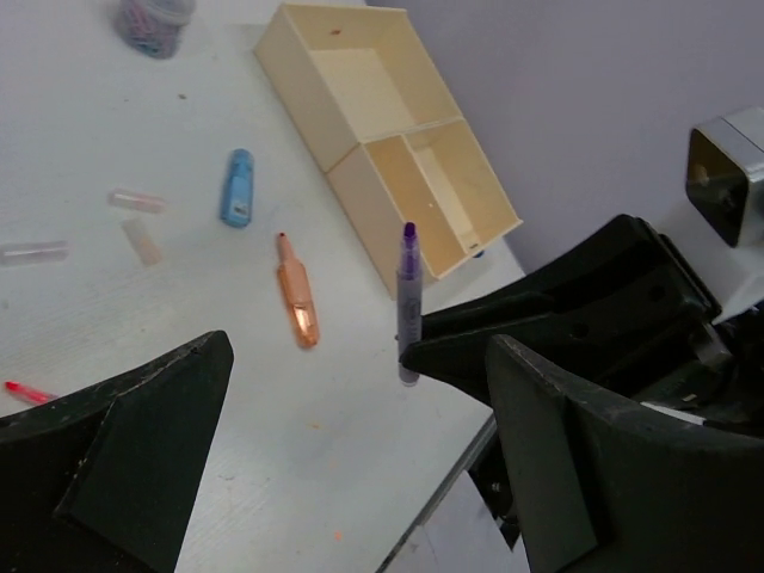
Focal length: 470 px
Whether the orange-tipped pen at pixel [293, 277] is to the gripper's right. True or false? false
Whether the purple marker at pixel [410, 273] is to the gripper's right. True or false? true
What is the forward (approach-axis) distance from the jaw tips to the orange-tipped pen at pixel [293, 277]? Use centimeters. 21.8
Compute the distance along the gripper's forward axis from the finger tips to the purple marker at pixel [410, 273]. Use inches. 1.7
